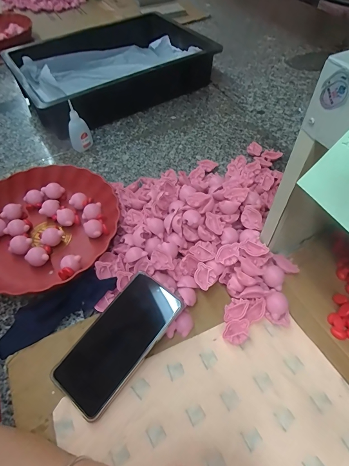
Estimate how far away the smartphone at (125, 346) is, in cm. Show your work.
Edge pixels: (163, 286), (70, 401)
Physical size across the line of sight ≈ 17.8 cm
Size in pixels = √((163 − 70)² + (401 − 286)²) = 148 px
Focal length ≈ 300 px
Depth = focal length × physical size / size in pixels = 300 × 17.8 / 148 = 36.1 cm
